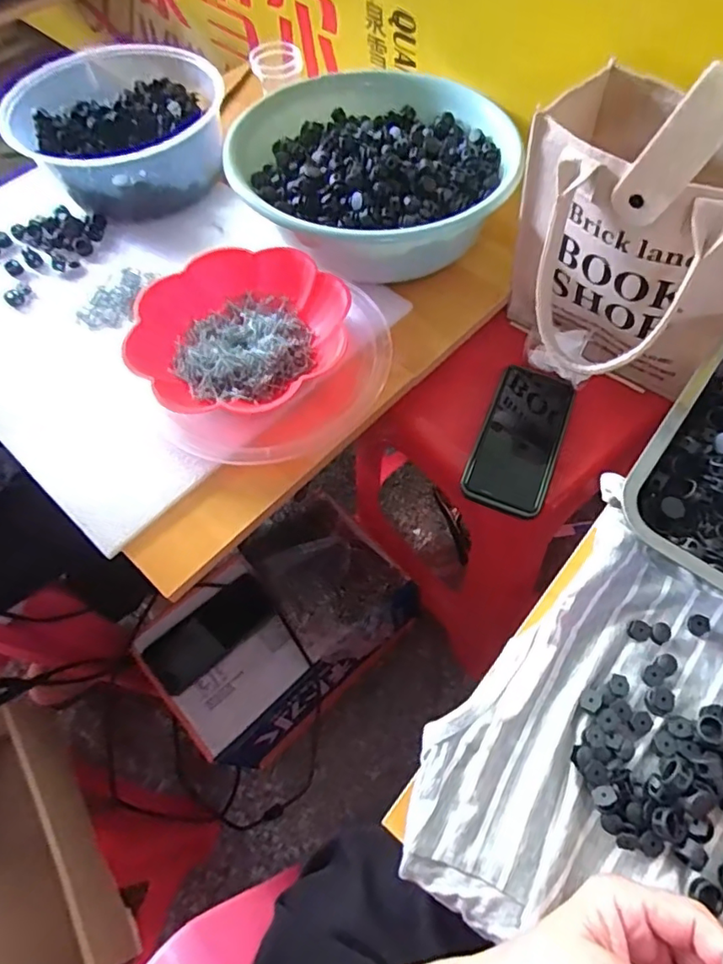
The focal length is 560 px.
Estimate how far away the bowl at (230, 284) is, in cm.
54.1
